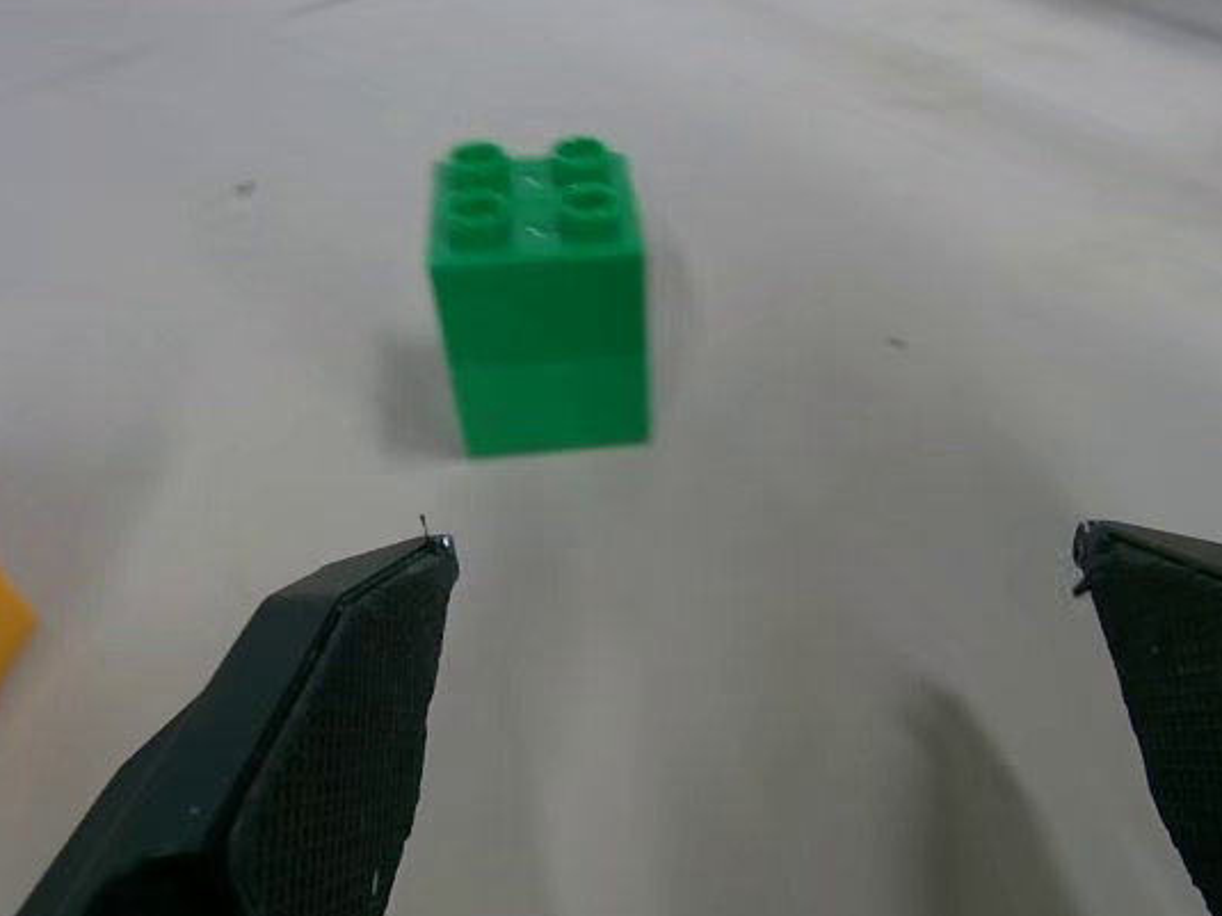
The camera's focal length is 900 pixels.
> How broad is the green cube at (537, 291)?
30 millimeters.
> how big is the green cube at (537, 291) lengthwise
46 millimeters.
